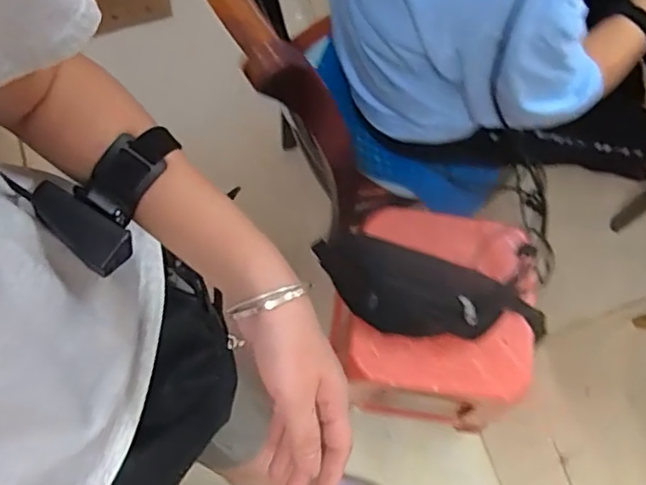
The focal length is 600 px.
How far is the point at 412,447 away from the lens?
1387 mm

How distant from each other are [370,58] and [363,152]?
0.808 feet

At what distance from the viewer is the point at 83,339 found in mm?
430

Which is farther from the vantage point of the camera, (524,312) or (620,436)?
(620,436)

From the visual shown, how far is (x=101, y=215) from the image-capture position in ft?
1.32

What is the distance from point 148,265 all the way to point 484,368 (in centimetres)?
58.2

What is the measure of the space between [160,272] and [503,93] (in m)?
0.46

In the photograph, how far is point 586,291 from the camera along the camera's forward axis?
144.7 centimetres

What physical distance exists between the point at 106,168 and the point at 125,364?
0.18 m

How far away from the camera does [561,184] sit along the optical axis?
60.95 inches

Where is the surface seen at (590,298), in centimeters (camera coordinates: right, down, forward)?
(64.9, 13.5, 143.9)

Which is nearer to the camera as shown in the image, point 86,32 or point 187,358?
point 86,32

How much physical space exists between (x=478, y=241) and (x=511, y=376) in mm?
214

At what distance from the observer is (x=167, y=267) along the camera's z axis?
559mm

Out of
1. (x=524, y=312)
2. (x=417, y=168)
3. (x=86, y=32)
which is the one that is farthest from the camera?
(x=417, y=168)

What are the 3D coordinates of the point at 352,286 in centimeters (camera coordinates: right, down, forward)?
(4.3, 6.4, 88.1)

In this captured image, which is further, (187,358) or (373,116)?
(373,116)

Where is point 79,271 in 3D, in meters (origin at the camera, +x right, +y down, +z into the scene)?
(-0.177, 0.021, 0.444)

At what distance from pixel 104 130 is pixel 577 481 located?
1280 millimetres

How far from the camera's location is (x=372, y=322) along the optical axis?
905 millimetres

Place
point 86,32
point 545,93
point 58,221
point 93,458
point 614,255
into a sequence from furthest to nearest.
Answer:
point 614,255 > point 545,93 > point 93,458 > point 58,221 > point 86,32

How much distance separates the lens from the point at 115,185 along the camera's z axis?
0.40 metres

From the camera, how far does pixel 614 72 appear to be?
2.507ft
